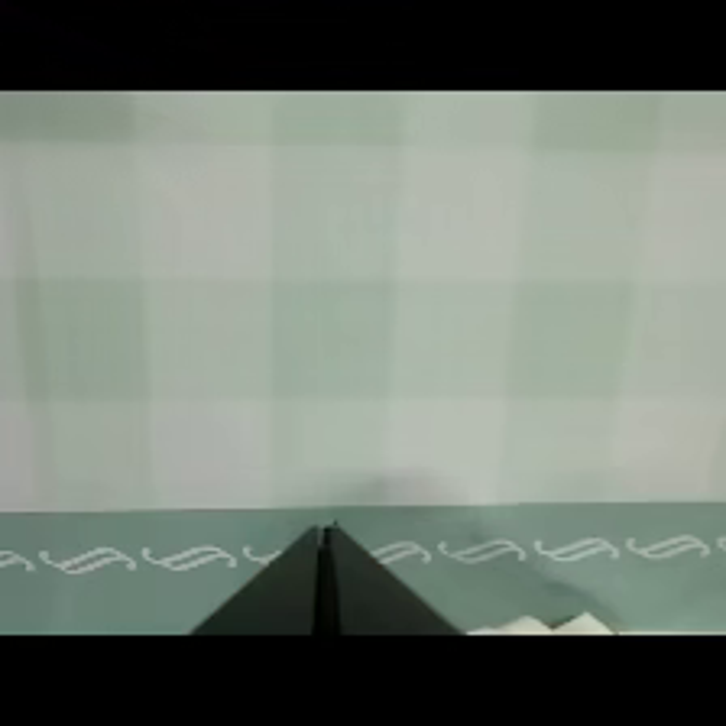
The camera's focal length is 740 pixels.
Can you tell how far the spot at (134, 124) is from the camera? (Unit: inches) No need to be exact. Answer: 9 in
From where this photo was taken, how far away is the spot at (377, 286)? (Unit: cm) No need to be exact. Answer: 25 cm
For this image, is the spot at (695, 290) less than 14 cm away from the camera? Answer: No
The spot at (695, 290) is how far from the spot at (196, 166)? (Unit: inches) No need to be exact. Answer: 7 in
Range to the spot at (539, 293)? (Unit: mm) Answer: 257 mm
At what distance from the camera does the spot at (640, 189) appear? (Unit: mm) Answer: 248 mm
